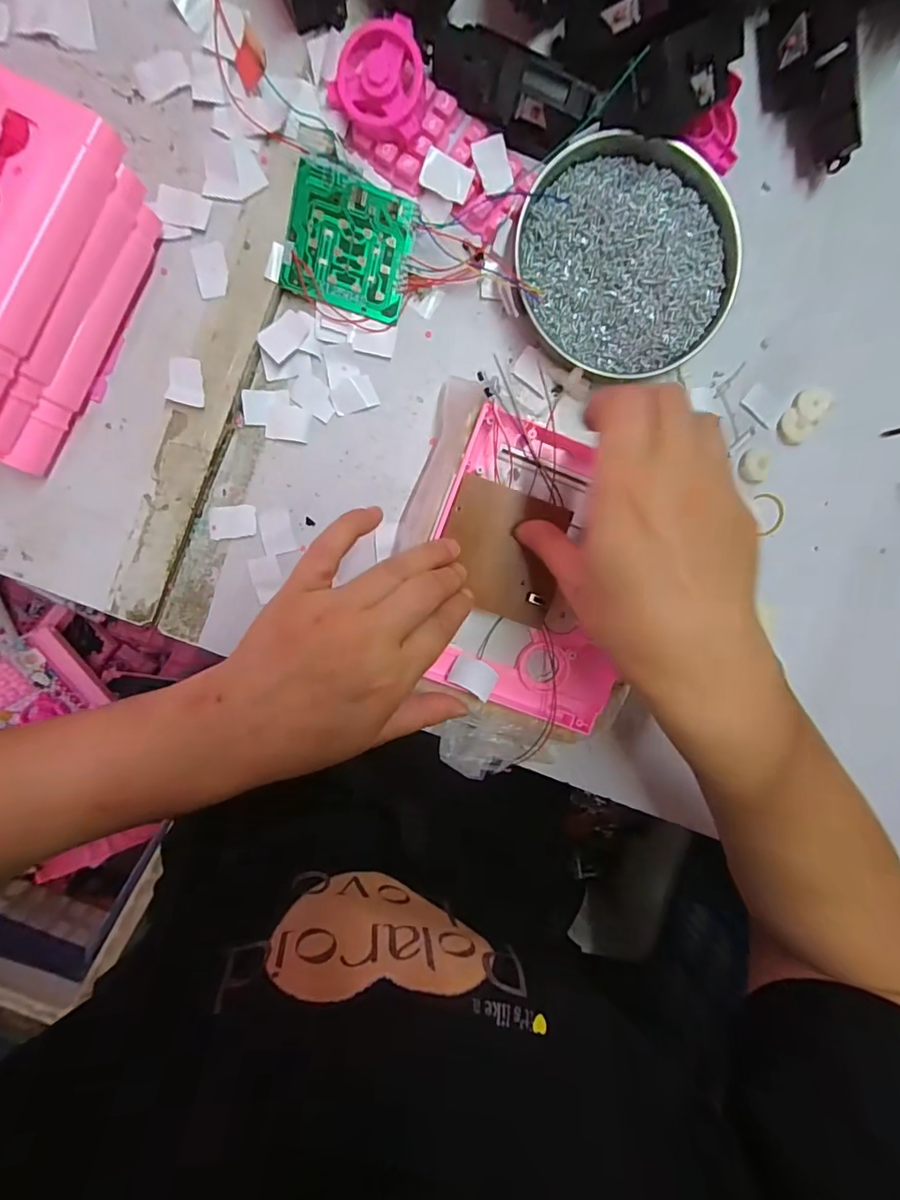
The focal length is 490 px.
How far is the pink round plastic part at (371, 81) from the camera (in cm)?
27.8
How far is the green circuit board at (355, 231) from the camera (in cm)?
29.3
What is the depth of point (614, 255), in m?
0.29
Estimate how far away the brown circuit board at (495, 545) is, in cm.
28.9
